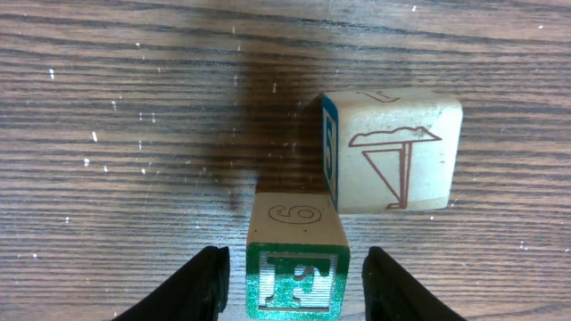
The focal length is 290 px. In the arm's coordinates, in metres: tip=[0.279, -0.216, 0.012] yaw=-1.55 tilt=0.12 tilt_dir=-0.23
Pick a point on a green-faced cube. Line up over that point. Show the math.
Green-faced cube: pixel (298, 245)
Spot straight below the gripper: (283, 263)
Gap right in the image: about 0.004 m
Gap up in the image: about 0.014 m
Image right, in the arm's axes = (cos(yaw), sin(yaw)) = (cos(-1.55), sin(-1.55)) = (0.021, -1.000)
Image up, in the arm's axes = (-sin(yaw), cos(yaw)) = (1.000, 0.021)
Move = gap right * image right + gap up * image up = 0.004 * (0.021, -1.000) + 0.014 * (1.000, 0.021) = (0.014, -0.004) m
New position = tip + move = (0.279, -0.216) + (0.014, -0.004) = (0.293, -0.220) m
Distance to move = sqrt(0.014^2 + (-0.004)^2) = 0.015 m
Lined up already (within 0.02 m)? 0.015 < 0.02, so yes
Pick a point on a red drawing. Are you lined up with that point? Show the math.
Red drawing: pixel (405, 136)
Spot straight below the gripper: (283, 263)
Gap right in the image: about 0.030 m
Gap up in the image: about 0.045 m
Image right, in the arm's axes = (cos(yaw), sin(yaw)) = (cos(-1.55), sin(-1.55)) = (0.021, -1.000)
Image up, in the arm's axes = (-sin(yaw), cos(yaw)) = (1.000, 0.021)
Move = gap right * image right + gap up * image up = 0.030 * (0.021, -1.000) + 0.045 * (1.000, 0.021) = (0.046, -0.029) m
New position = tip + move = (0.279, -0.216) + (0.046, -0.029) = (0.325, -0.245) m
Distance to move = sqrt(0.046^2 + (-0.029)^2) = 0.054 m
Lined up (within 0.02 m)? 0.054 >= 0.02, so no
